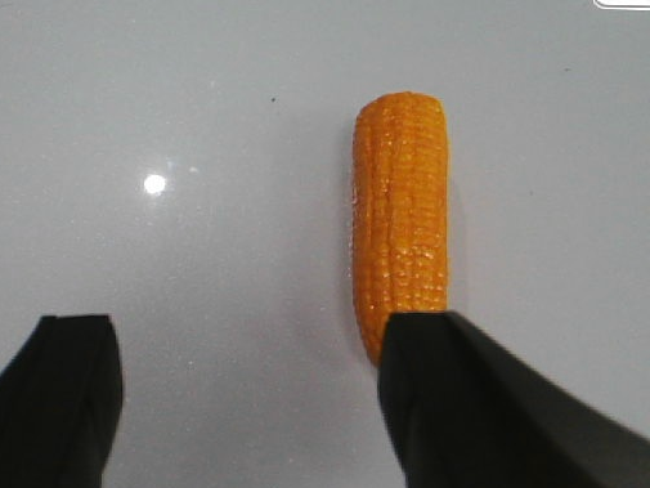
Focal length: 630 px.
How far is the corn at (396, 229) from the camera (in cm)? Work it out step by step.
Real span ~ 3.9 cm
Opposite edges: (353, 229), (445, 229)
Apparent span = 445 - 353 = 92 px
Distance from the camera = focal length * real span / apparent span = 630 * 3.9 / 92 = 26.7 cm
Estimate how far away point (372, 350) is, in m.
0.264
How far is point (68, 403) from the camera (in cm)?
8.8
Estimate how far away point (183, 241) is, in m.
0.321
